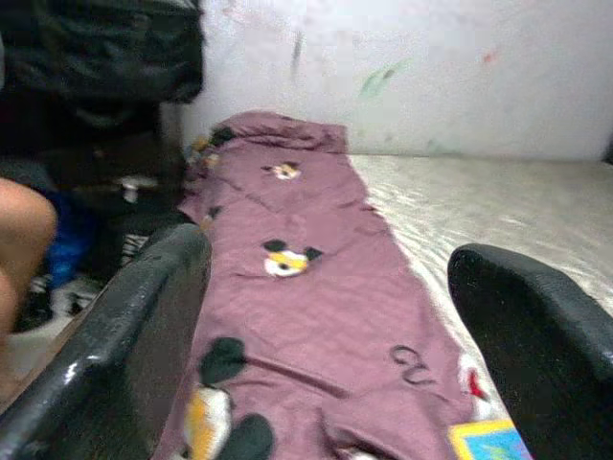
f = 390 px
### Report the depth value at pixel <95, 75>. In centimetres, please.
Depth: 87.4 centimetres.

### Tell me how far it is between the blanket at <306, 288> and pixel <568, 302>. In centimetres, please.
Roughly 67.1 centimetres.

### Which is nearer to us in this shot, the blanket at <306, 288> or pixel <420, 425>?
The nearer one is pixel <420, 425>.

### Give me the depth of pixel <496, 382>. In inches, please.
Roughly 3.3 inches from the viewpoint.

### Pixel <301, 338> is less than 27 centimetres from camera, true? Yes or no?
no

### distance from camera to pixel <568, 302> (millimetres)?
Estimated at 65 millimetres.

